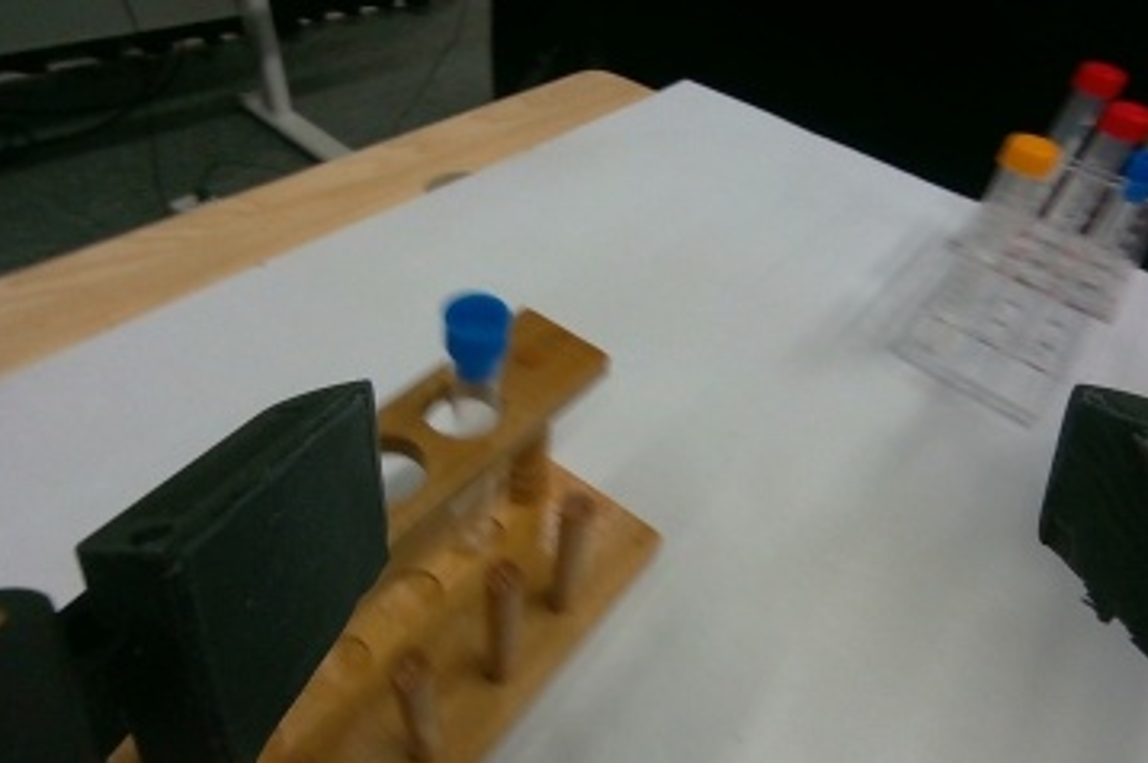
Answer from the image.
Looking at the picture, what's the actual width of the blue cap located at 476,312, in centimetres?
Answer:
1.4 centimetres
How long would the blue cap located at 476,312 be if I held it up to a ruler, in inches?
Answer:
0.8 inches
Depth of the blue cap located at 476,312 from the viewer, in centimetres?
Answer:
17.1 centimetres
